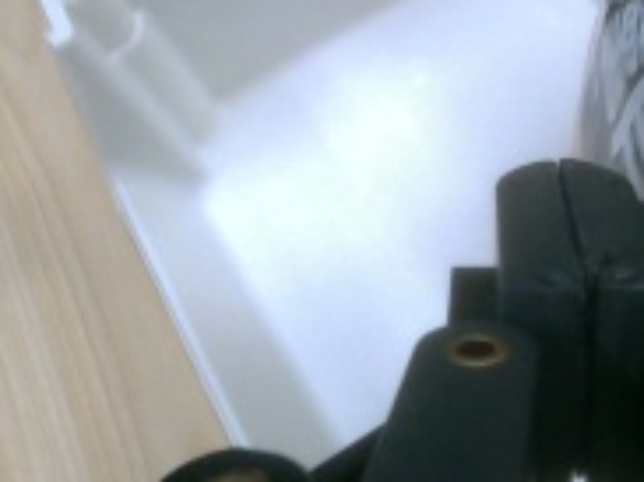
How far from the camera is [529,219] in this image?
0.091 metres

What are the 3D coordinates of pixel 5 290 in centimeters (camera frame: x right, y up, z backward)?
(-11.0, -1.6, -30.6)

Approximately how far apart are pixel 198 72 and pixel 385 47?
72 millimetres

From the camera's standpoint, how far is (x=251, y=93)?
0.313 metres

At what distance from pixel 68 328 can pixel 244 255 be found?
2.52 inches

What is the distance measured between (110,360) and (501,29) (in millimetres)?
188

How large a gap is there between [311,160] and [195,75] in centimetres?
5.4

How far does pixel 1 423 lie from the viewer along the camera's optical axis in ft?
0.918

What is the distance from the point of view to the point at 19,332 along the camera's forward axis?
295 mm

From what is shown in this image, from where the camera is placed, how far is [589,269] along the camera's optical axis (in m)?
0.079

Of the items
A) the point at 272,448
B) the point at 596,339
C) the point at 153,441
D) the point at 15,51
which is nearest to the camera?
the point at 596,339

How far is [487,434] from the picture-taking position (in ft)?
0.200

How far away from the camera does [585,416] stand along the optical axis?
0.261 ft

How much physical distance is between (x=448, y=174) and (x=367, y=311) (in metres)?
0.058

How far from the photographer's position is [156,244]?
0.874 feet

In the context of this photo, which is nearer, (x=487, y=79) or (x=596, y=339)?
(x=596, y=339)

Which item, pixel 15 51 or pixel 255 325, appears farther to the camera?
pixel 15 51

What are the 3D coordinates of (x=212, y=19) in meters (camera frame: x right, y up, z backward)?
(-0.038, 0.081, -0.287)

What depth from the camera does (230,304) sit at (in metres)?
0.267

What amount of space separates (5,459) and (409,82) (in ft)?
0.610

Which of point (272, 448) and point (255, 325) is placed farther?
point (255, 325)

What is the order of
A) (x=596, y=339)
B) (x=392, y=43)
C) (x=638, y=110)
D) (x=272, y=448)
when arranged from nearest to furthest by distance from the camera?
(x=596, y=339) → (x=638, y=110) → (x=272, y=448) → (x=392, y=43)

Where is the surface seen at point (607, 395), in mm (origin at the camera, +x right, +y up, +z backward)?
(30, -16, -77)
